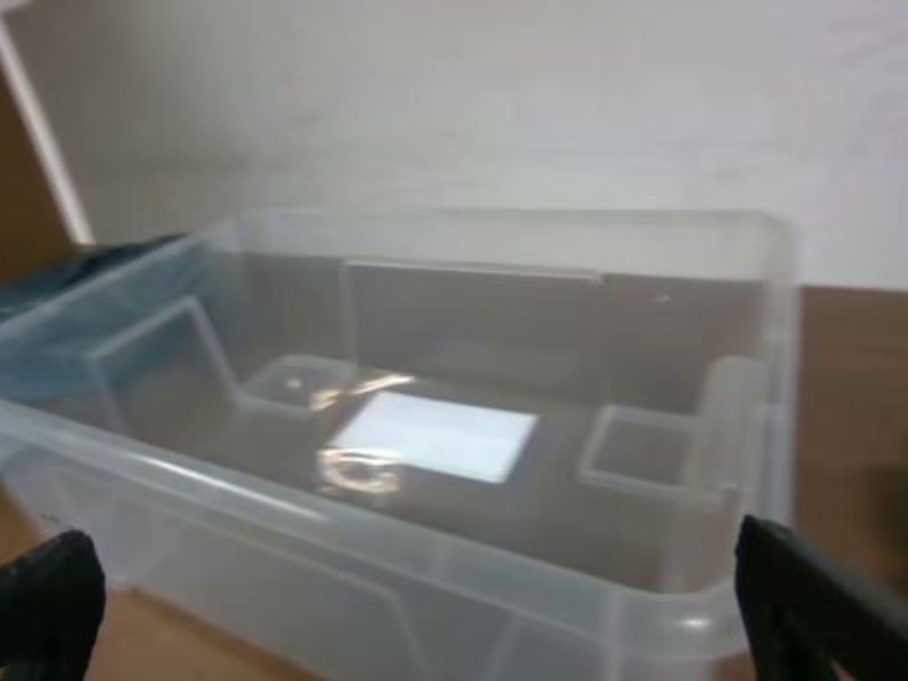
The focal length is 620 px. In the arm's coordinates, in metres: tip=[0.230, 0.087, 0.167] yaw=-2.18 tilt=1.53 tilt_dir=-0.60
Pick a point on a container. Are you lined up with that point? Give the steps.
Container: at (401, 432)
Spot straight below the gripper: below the image
Error right in the image ~ -0.019 m
Error up in the image ~ 0.283 m
Image right, in the arm's axes = (cos(yaw), sin(yaw)) = (cos(-2.18), sin(-2.18)) = (-0.572, -0.820)
Image up, in the arm's axes = (-sin(yaw), cos(yaw)) = (0.820, -0.572)
Move = error right * image right + error up * image up = -0.019 * (-0.572, -0.820) + 0.283 * (0.820, -0.572) = (0.243, -0.146) m
Target = tip + move = (0.230, 0.087) + (0.243, -0.146) = (0.473, -0.059) m
Distance to move = sqrt(0.243**2 + (-0.146)**2) = 0.283 m
Lined up (within 0.02 m)? 0.283 >= 0.02, so no
